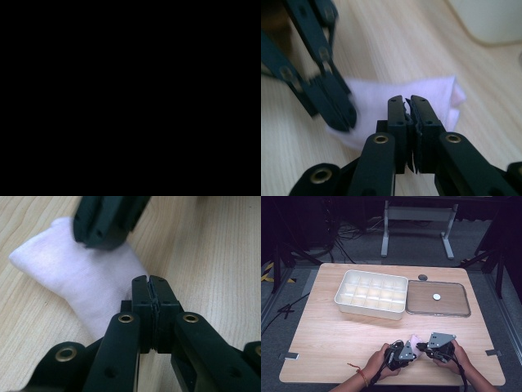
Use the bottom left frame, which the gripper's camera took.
Distance (the small pale pink sock located at (x=76, y=278), the spot at pixel (x=78, y=270)) = 0.5cm.
estimated 3D distance, the spot at pixel (x=258, y=286) to the spot at pixel (x=203, y=260) = 4.0cm.
less depth (the spot at pixel (x=203, y=260) vs the small pale pink sock located at (x=76, y=278)) = The small pale pink sock located at (x=76, y=278).
closer to camera (the spot at pixel (x=11, y=230) vs the spot at pixel (x=258, y=286)) = The spot at pixel (x=258, y=286).
more distant of the spot at pixel (x=78, y=270) / the spot at pixel (x=169, y=308) = The spot at pixel (x=78, y=270).
the spot at pixel (x=125, y=206) distance from viewpoint = 8.1cm.
camera depth of the spot at pixel (x=14, y=302) = 13.1cm.
